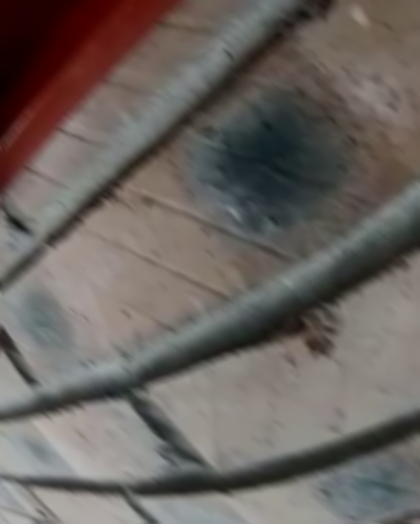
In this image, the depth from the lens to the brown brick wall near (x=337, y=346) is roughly 9.2 centimetres.
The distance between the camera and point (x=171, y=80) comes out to 7.3 centimetres.
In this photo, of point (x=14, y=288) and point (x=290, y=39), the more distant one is point (x=14, y=288).
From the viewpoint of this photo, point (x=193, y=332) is 10.1 centimetres away.
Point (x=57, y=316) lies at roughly 11.6 centimetres from the camera.
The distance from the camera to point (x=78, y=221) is 9.7 centimetres.
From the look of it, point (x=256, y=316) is 9.4 centimetres from the camera.
